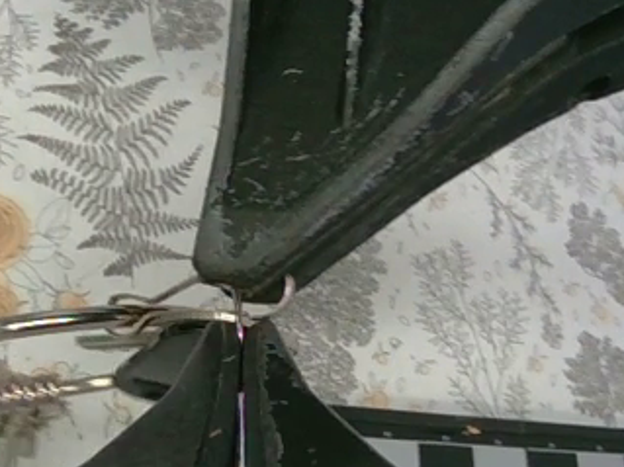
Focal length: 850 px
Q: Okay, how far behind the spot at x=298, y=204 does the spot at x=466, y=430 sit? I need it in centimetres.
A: 32.3
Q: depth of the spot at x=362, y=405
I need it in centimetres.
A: 46.9
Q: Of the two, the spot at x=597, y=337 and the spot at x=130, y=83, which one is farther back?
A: spot at x=597, y=337
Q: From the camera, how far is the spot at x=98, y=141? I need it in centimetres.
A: 45.4
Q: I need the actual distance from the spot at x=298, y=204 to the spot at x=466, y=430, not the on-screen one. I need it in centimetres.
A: 35.3
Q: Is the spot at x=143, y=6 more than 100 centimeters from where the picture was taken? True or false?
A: False.
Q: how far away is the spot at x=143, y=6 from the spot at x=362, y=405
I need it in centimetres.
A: 26.5
